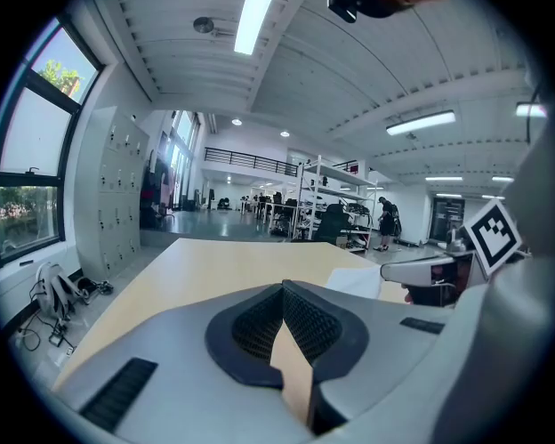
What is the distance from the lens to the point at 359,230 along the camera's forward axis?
106.01 inches

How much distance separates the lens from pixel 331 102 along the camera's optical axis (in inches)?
64.22

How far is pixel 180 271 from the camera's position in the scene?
35.3 centimetres

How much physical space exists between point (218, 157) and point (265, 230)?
2.96 metres

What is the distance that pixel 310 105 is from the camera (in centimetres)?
180.2

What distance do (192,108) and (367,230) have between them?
4363mm

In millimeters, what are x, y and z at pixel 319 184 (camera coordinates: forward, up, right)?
(2308, 675, 761)

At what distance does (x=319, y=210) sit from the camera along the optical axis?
2228 millimetres

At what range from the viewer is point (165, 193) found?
91.61 inches

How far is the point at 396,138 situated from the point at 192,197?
5.94 m

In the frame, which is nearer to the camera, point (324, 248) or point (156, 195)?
point (324, 248)

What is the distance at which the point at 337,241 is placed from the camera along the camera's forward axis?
8.124 ft

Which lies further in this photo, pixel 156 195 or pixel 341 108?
pixel 156 195

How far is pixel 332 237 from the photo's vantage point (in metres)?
1.73

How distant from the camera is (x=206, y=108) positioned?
66.13 inches

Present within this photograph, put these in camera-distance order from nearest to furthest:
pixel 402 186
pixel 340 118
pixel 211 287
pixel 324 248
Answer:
1. pixel 211 287
2. pixel 324 248
3. pixel 340 118
4. pixel 402 186

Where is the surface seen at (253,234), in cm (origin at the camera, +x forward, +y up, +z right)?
(273.3, -25.7, -48.4)

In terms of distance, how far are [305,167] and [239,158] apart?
8.109ft

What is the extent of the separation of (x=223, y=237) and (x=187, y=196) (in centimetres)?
303.8

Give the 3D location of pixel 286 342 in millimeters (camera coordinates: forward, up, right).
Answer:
(203, -225, 16)

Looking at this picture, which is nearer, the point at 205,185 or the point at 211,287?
the point at 211,287

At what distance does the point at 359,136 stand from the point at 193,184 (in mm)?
5027

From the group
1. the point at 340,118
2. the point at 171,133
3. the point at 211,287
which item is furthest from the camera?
the point at 171,133
